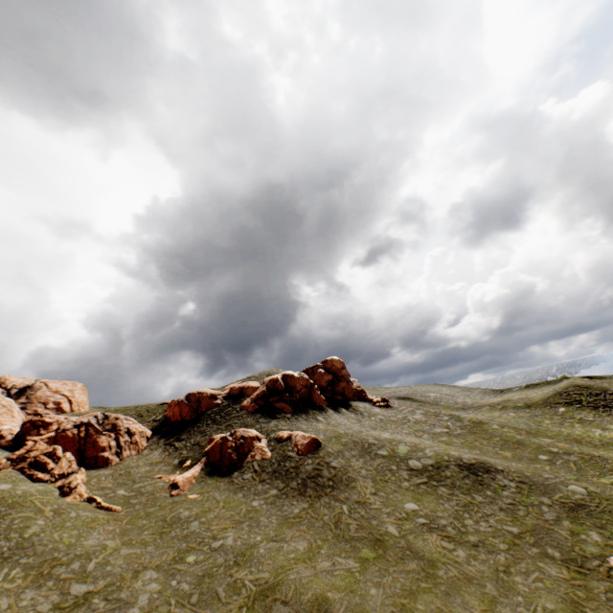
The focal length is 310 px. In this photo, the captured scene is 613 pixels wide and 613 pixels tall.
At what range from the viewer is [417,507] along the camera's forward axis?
24172 mm

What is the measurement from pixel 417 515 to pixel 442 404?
4587 centimetres

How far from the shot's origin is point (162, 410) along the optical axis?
4762 cm

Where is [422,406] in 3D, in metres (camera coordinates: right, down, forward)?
(24.47, 21.04, 64.44)

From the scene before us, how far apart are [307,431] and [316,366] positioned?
18.5 metres

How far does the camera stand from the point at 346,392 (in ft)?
166

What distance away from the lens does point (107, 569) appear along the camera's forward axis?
18125mm

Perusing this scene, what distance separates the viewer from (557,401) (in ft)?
162

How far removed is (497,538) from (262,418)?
25.1 metres

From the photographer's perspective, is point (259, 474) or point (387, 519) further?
point (259, 474)

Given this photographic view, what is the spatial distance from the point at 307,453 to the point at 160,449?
18741 mm

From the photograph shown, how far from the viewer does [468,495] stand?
25562mm

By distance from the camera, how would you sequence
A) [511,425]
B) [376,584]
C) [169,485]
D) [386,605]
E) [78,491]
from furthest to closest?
[511,425], [169,485], [78,491], [376,584], [386,605]

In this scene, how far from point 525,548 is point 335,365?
111 ft

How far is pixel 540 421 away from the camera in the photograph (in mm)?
43719

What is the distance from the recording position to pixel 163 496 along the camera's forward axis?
26906 mm

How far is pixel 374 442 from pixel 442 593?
16.8 m

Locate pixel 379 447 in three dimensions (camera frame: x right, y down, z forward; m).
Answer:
(7.75, 14.94, 32.41)

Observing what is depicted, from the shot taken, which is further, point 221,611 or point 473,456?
point 473,456

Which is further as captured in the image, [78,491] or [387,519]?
[78,491]

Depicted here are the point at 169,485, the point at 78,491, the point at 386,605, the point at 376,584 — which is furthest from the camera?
the point at 169,485

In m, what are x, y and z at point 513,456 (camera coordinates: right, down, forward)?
(22.03, 15.93, 32.56)

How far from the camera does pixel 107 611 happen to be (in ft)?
51.5
